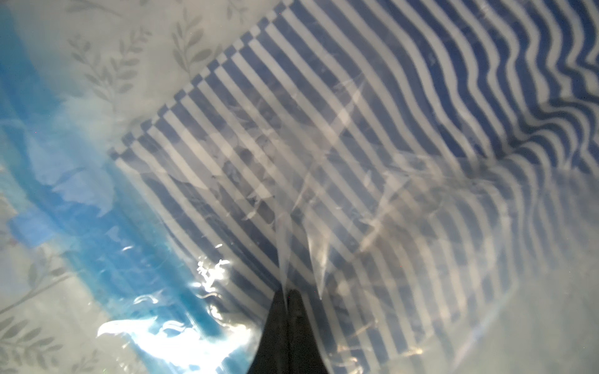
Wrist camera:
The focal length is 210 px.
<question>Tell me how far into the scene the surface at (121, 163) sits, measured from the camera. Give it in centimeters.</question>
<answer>Around 9.9 centimeters.</answer>
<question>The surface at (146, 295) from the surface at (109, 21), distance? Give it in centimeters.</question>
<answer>Approximately 12.1 centimeters.</answer>
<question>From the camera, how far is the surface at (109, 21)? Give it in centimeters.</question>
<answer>9.7 centimeters.</answer>
